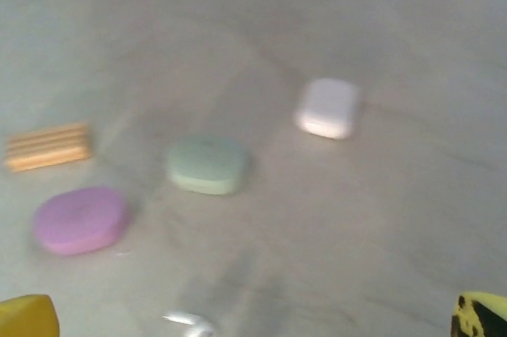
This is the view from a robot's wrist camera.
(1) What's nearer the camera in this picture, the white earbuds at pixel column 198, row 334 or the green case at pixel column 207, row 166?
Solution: The white earbuds.
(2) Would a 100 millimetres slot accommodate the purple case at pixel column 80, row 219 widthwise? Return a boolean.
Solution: True
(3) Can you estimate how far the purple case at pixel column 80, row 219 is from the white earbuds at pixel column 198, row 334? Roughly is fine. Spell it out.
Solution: One hundred fifteen millimetres.
